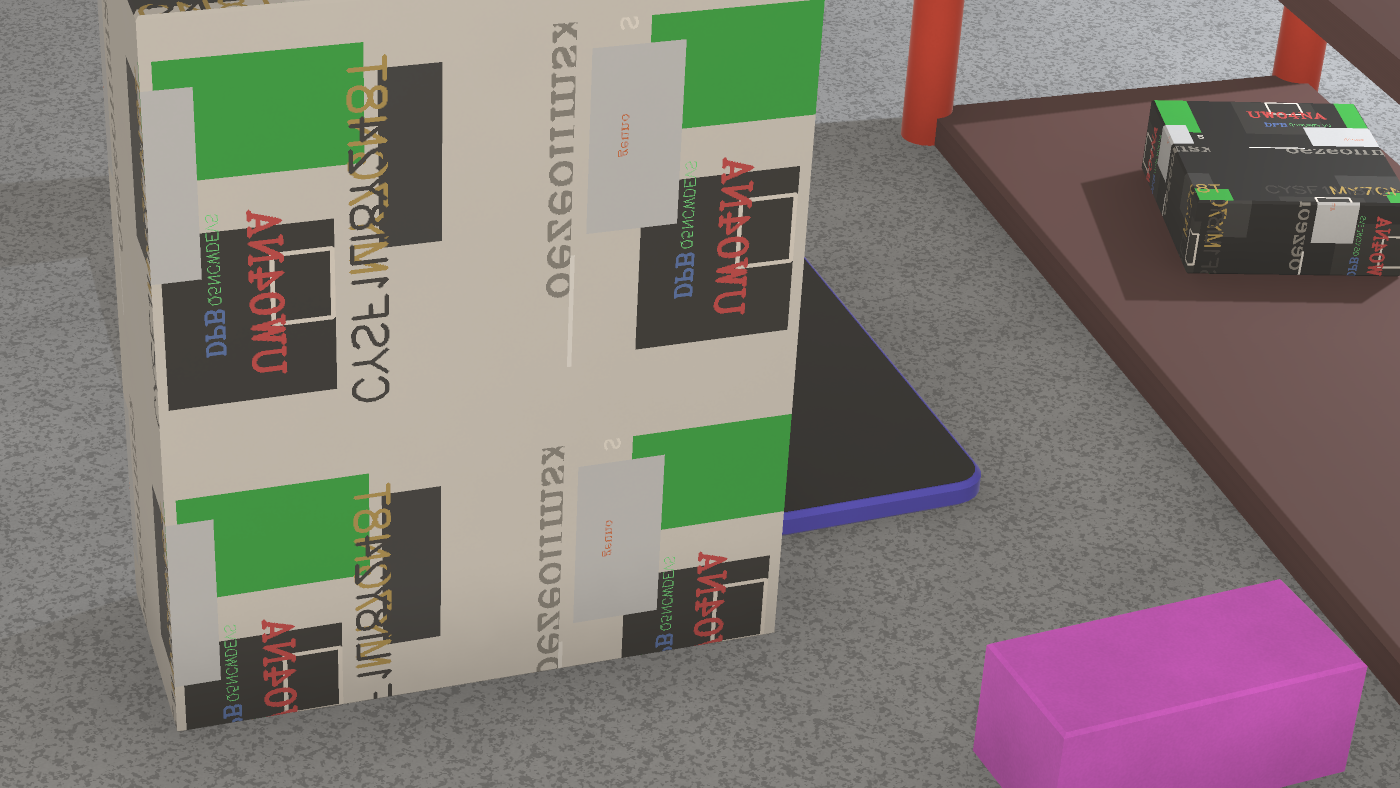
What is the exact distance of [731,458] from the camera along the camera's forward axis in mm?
755

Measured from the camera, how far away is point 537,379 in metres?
0.721

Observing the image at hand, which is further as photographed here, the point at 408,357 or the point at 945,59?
the point at 945,59

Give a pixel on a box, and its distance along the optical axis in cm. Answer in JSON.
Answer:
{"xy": [1273, 188], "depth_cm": 95.7}

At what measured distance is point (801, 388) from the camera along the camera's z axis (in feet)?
2.922

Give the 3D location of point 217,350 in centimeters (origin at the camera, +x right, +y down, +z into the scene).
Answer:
(-11.7, -1.1, 68.6)

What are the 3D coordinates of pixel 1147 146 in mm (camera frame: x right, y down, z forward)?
(162, -89, 1019)

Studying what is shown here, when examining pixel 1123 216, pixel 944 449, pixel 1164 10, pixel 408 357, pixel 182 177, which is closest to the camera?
pixel 182 177

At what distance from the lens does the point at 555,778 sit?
2.407 feet

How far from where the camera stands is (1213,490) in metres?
0.867

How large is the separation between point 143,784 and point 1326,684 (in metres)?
0.306

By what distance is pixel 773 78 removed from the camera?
698 mm

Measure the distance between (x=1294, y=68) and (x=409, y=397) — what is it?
50.7cm

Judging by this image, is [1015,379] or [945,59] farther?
[945,59]

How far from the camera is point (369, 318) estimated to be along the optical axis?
2.281 feet

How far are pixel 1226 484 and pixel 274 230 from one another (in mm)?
331

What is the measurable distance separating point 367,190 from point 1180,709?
0.793ft

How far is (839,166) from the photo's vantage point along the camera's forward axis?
41.05 inches
